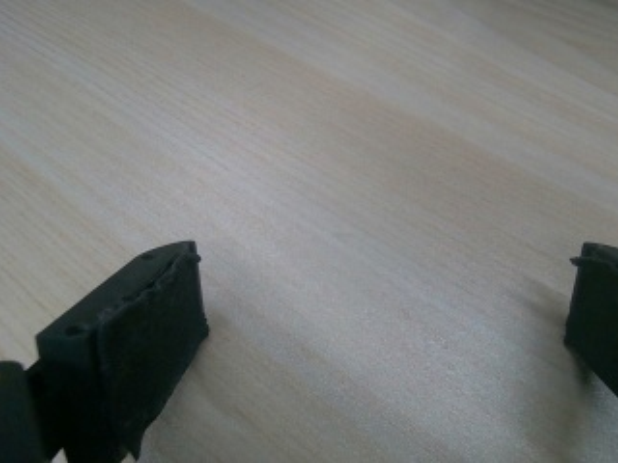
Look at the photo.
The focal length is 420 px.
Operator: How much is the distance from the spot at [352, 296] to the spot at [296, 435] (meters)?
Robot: about 0.034 metres
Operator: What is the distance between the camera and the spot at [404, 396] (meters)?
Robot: about 0.093 metres
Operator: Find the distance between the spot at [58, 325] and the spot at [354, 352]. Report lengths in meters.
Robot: about 0.061 metres
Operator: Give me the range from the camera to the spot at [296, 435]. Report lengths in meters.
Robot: about 0.091 metres
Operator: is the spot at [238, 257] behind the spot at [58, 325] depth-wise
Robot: yes
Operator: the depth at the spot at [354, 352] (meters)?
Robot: about 0.098 metres
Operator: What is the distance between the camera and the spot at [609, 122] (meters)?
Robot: about 0.124 metres
